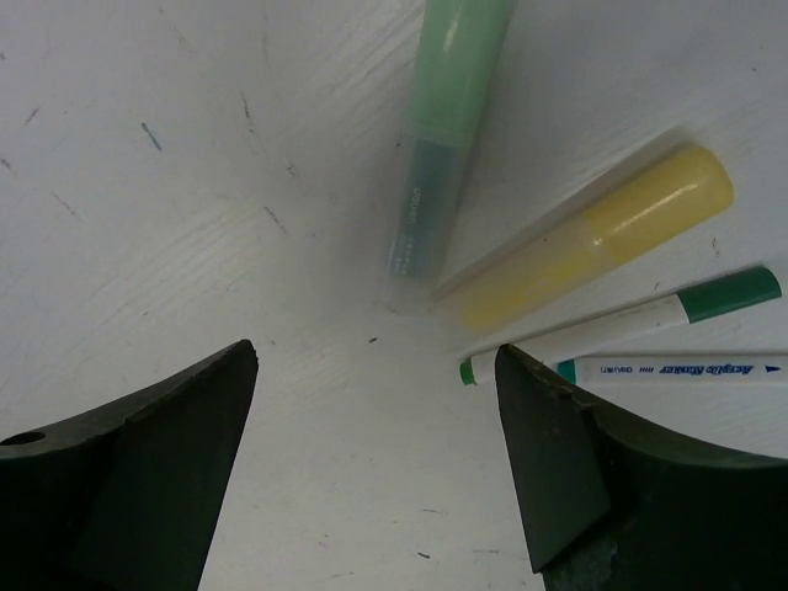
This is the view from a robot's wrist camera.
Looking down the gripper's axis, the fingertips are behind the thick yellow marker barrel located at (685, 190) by 0.044 meters.
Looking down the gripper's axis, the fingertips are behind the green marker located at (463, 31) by 0.079 meters.
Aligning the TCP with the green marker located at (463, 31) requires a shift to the right.
